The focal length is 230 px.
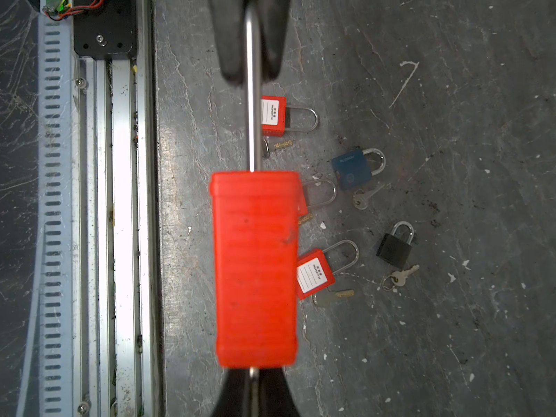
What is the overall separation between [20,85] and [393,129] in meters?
0.456

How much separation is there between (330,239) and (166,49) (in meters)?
0.298

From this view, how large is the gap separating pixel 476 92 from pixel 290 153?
252 millimetres

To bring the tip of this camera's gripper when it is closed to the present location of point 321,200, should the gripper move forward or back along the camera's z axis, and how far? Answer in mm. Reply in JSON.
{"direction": "forward", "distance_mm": 200}

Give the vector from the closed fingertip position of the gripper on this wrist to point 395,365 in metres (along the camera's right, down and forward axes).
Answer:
(0.048, -0.004, -0.015)

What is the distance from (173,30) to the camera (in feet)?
0.924

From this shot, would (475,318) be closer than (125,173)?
No

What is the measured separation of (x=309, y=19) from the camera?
30.5cm

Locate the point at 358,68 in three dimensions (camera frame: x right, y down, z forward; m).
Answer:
(0.100, -0.166, 0.309)

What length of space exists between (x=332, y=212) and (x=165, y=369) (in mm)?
261

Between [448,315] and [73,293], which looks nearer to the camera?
[73,293]

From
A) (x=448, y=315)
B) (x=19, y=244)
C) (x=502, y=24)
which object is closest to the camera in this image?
(x=19, y=244)

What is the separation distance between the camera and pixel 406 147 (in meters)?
0.311

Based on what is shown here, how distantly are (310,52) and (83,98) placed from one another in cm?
28.4

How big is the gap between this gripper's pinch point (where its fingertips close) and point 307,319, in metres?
0.208

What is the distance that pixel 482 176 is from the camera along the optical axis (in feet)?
1.056

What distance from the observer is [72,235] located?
0.822ft

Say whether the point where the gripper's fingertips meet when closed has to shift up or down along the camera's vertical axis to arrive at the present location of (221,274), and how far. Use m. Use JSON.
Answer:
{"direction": "up", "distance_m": 0.036}

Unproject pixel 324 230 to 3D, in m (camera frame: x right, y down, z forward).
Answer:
(0.055, 0.025, 0.292)

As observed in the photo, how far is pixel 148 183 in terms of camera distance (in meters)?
0.268

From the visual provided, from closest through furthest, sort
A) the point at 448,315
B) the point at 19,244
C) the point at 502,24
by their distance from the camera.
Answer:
the point at 19,244 → the point at 448,315 → the point at 502,24

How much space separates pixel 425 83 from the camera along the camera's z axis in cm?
31.9

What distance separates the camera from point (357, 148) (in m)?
0.303

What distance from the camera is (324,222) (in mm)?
293

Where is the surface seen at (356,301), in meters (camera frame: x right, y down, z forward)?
(0.092, 0.105, 0.292)

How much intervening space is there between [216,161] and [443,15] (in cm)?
34.3

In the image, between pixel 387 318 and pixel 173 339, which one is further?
pixel 387 318
